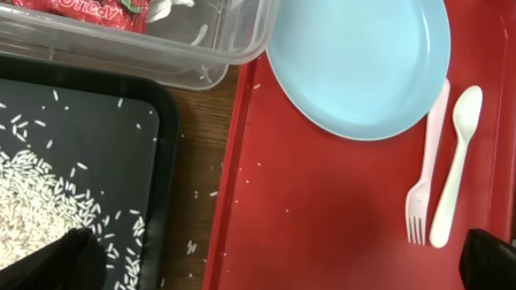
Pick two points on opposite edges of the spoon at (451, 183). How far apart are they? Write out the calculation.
Real size: about 15.7 cm
Endpoints: (439, 248), (471, 86)
Size in pixels = sqrt((471 - 439)^2 + (248 - 86)^2) = 165 px
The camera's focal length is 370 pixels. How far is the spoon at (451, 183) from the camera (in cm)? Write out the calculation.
Depth = focal length * real size / size in pixels = 370 * 15.7 / 165 = 35.2 cm
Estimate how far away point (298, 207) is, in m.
0.303
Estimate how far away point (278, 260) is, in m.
0.295
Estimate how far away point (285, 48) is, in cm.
30.3
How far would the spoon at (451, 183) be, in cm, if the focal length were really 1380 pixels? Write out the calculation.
Depth = focal length * real size / size in pixels = 1380 * 15.7 / 165 = 131.3 cm
